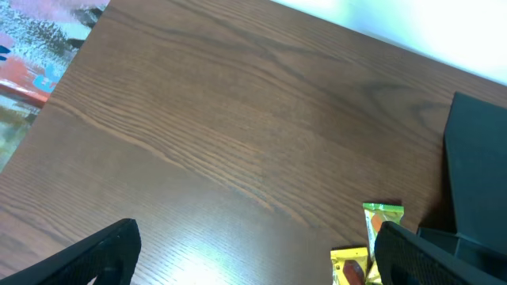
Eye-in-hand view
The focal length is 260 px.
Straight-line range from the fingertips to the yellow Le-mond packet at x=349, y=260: 34 centimeters.
